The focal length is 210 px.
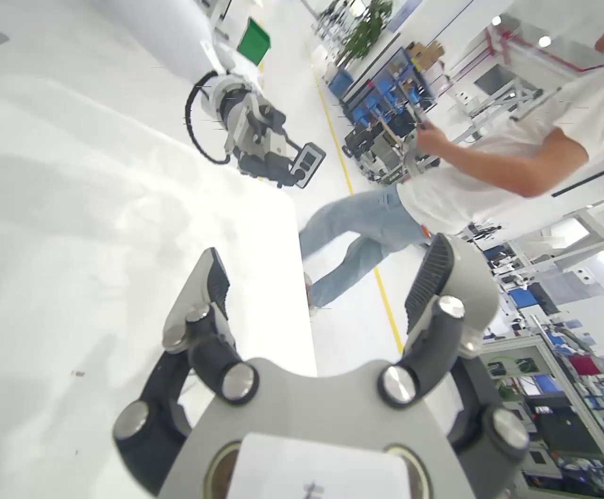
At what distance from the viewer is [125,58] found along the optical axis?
1.412m

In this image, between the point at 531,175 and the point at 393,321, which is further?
the point at 393,321

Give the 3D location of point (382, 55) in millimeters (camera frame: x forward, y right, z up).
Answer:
(4655, 1389, 3934)

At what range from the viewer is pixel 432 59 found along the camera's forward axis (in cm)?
427.5

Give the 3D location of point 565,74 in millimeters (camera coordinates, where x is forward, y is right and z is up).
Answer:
(4646, 5485, 3539)

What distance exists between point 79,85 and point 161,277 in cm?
155.3

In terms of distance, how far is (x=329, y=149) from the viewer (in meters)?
3.286

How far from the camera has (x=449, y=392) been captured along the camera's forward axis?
88.95 inches

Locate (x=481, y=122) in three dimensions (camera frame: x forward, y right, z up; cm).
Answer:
(360.4, 276.5, 189.6)

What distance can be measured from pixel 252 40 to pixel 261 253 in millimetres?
2540

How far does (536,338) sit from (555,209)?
15.868ft

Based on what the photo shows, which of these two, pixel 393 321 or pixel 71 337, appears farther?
pixel 393 321

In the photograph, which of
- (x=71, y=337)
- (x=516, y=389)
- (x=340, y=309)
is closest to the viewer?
(x=71, y=337)

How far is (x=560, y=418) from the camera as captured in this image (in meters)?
2.031

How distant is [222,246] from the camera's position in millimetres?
472

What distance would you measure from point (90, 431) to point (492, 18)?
6860 mm

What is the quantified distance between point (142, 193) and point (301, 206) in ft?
5.389

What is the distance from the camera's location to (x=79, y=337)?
0.881 ft

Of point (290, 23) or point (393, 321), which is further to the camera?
point (290, 23)

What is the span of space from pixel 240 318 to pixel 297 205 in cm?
162.4

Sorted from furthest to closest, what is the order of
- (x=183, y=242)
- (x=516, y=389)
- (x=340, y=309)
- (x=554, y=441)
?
(x=516, y=389) → (x=554, y=441) → (x=340, y=309) → (x=183, y=242)

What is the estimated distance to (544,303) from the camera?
542.4cm

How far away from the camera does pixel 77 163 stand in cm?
35.4
